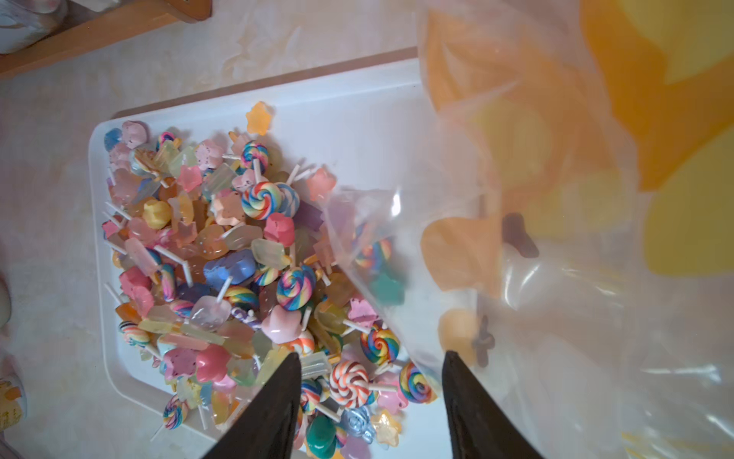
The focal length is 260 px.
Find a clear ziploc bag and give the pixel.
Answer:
[555, 199]

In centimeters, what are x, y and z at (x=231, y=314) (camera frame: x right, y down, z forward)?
(-8.3, 5.2, 15.4)

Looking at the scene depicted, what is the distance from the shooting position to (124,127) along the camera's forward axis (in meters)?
0.243

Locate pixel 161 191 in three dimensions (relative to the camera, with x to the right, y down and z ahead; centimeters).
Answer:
(-17.7, -2.4, 21.9)

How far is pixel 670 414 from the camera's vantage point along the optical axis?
0.391ft

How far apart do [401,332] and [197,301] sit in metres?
0.124

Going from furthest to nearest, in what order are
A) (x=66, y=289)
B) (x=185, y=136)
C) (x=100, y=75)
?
(x=66, y=289) → (x=100, y=75) → (x=185, y=136)

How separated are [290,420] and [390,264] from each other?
0.091 metres

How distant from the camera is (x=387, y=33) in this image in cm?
15.7

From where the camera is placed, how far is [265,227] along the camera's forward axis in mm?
166

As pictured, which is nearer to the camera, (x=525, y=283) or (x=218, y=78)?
(x=525, y=283)

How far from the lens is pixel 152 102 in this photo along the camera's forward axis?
0.240 metres

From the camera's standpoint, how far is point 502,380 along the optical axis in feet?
0.458

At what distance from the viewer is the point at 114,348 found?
0.949ft

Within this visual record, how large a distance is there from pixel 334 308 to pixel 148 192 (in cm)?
19.3

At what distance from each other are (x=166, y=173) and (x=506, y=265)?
26.9cm

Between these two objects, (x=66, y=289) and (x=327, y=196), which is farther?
(x=66, y=289)

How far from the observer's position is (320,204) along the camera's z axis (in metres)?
0.173
